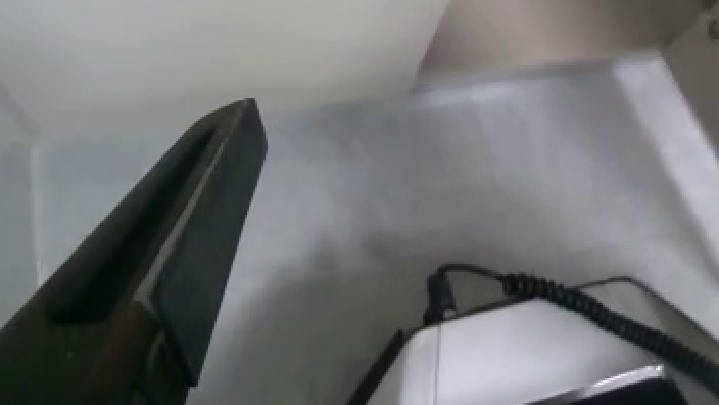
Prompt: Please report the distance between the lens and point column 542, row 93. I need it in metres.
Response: 0.965 metres

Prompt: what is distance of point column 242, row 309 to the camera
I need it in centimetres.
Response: 81.8 centimetres

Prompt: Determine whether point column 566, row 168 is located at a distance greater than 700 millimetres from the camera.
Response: yes

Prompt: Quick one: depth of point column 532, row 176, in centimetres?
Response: 92.8 centimetres

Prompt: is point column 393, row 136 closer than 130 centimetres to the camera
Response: yes

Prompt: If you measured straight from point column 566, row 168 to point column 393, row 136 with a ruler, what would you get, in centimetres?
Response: 26.0 centimetres

